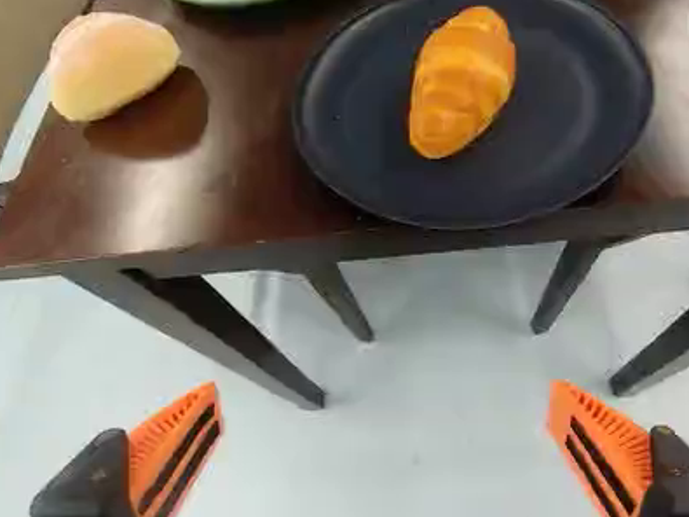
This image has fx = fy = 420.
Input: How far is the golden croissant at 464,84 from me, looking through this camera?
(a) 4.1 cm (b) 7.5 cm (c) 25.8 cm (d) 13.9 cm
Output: c
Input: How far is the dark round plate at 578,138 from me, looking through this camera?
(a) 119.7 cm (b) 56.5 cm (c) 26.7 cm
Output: c
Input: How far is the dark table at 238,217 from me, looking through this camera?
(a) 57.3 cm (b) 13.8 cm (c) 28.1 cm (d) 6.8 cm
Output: c
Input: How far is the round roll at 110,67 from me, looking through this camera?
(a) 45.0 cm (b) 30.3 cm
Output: b
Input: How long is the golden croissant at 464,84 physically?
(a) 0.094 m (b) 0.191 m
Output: a
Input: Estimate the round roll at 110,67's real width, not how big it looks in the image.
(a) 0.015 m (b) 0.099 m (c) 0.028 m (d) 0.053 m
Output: b
